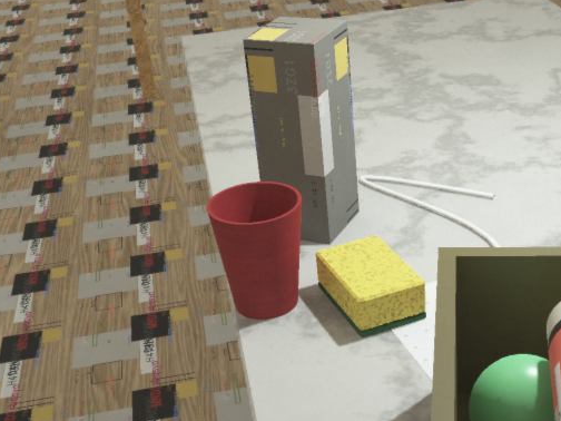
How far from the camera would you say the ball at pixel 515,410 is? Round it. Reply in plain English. From where the picture was taken, the ball at pixel 515,410 is about 53 cm away.
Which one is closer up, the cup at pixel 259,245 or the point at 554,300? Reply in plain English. Looking at the cup at pixel 259,245 and the point at 554,300, the camera sits closer to the point at 554,300.
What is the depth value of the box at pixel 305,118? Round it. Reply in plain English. Along the camera's viewing axis, the box at pixel 305,118 is 86 cm out.
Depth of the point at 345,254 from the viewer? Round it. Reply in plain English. Looking through the camera, the point at 345,254 is about 81 cm away.
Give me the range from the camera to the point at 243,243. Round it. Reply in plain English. Looking through the camera, the point at 243,243 is about 76 cm away.
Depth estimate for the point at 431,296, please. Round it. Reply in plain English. Measured from the camera, the point at 431,296 is 81 cm away.
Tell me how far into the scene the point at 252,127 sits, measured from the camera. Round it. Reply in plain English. The camera's distance to the point at 252,127 comes out to 120 cm.
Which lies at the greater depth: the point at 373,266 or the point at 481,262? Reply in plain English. Seen from the camera, of the point at 373,266 and the point at 481,262 the further one is the point at 373,266.
